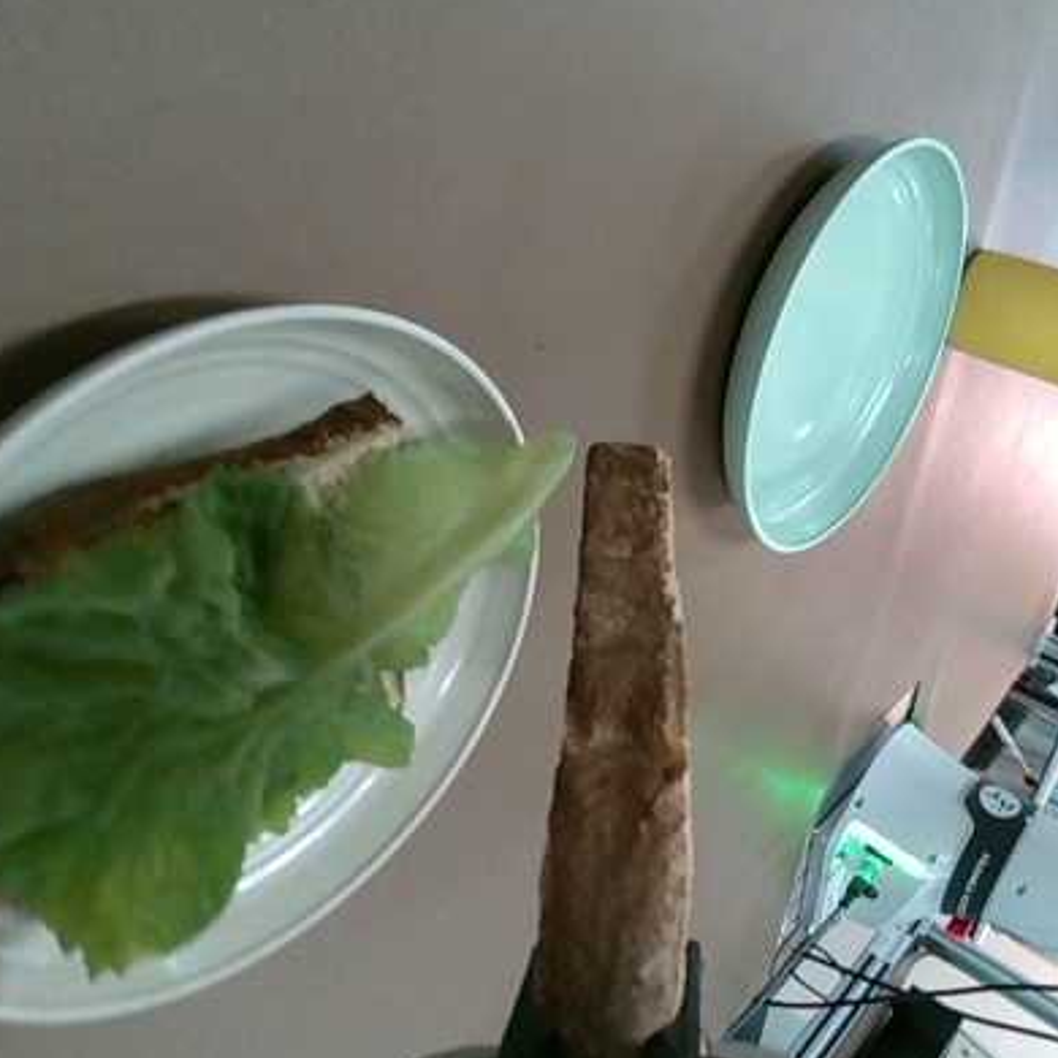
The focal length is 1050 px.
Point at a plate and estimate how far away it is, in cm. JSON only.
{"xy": [842, 343], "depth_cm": 52.7}
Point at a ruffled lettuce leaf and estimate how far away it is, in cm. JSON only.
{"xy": [136, 714], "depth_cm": 23.6}
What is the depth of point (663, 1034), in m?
0.131
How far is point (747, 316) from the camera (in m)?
0.445
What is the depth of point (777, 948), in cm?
99.9
